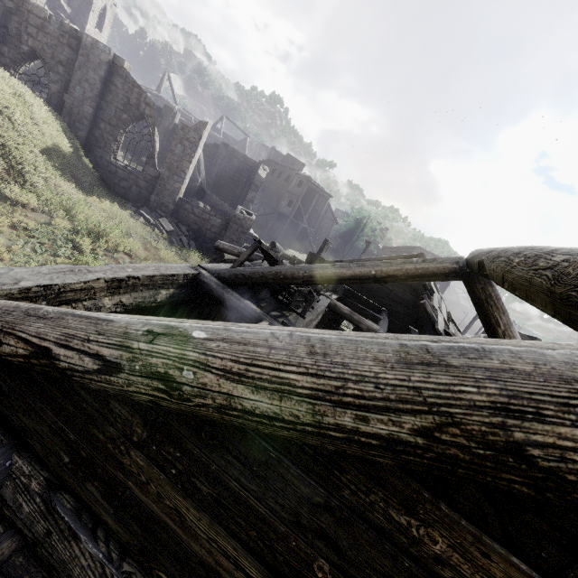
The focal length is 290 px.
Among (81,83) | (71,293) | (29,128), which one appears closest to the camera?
(71,293)

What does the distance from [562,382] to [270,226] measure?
1688 inches

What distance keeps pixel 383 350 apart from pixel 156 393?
920 mm

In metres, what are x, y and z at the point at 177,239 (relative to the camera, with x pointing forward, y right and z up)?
(16.72, -6.45, 2.85)

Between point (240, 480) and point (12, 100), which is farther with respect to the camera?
point (12, 100)

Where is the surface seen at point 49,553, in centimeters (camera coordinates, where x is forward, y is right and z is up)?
(174, -145, -159)

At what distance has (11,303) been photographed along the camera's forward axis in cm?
186

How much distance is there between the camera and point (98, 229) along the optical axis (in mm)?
11648

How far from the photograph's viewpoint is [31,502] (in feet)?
6.04

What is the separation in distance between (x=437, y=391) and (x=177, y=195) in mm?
18963

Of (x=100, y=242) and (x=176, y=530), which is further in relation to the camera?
(x=100, y=242)

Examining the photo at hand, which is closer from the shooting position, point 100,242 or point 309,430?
point 309,430

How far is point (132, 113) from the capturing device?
1584 cm

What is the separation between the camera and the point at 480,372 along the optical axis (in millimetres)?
770

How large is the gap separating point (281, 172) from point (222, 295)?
1489 inches

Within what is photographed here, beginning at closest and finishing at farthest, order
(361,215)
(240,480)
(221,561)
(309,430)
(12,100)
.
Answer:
(309,430) < (240,480) < (221,561) < (12,100) < (361,215)

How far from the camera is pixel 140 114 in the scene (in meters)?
15.9

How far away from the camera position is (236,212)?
18.2m

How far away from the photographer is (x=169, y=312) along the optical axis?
6613 mm

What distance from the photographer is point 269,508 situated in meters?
1.29

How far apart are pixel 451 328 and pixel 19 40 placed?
24.0 meters

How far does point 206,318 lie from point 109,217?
29.3 ft

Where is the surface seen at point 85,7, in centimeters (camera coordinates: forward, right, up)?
(3234, -2279, 3148)
